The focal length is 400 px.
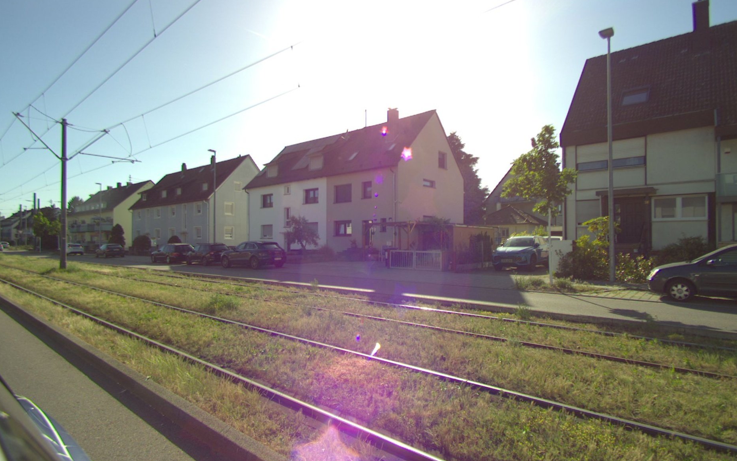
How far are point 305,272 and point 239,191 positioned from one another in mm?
31515

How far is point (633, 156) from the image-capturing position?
748 inches

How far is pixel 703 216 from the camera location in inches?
673

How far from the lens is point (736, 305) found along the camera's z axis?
910 cm

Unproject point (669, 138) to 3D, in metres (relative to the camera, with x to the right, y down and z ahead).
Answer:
(13.51, -3.99, 17.85)

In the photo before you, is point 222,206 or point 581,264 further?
point 222,206

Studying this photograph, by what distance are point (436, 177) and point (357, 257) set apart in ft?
31.9

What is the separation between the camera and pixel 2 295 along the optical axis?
34.3 ft

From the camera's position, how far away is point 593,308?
27.9 feet

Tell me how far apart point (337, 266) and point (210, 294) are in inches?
500

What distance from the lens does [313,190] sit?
34.0 meters

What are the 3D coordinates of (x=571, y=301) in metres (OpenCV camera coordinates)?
(4.88, 1.67, 9.54)

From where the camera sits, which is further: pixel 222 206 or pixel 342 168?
pixel 222 206

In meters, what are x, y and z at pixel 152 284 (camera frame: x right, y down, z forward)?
(-7.25, 1.76, 13.28)

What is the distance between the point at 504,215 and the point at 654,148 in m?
27.9

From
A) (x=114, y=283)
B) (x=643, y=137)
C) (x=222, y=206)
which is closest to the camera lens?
(x=114, y=283)

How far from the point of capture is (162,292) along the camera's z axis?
10680 millimetres

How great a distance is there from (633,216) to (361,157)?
18.6 m

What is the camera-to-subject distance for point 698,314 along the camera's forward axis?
25.7ft

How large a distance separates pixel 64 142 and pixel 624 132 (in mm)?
26792

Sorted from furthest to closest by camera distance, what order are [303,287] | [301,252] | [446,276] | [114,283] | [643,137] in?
1. [301,252]
2. [643,137]
3. [446,276]
4. [114,283]
5. [303,287]

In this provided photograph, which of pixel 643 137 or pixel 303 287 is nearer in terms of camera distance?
pixel 303 287

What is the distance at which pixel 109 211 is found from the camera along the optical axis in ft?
208
